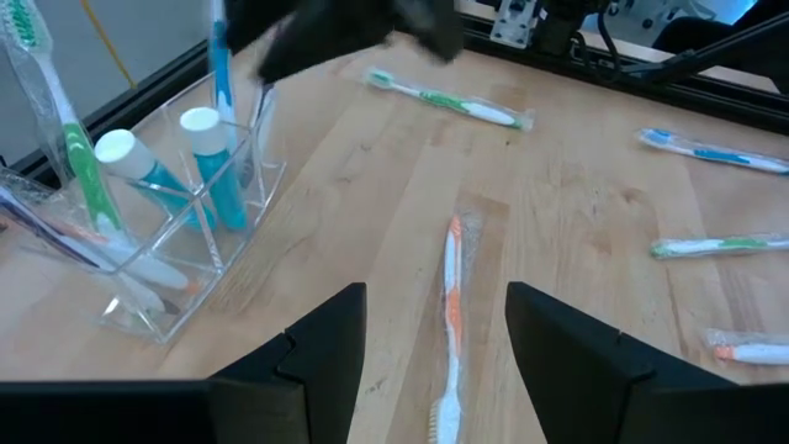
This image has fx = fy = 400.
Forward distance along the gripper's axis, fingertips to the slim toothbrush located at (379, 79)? 40.2 cm along the approach axis.
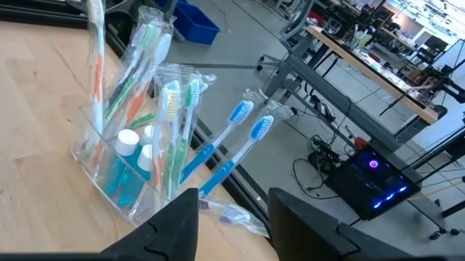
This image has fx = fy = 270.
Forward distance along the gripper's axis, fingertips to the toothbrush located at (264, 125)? 17.0 cm along the approach axis.
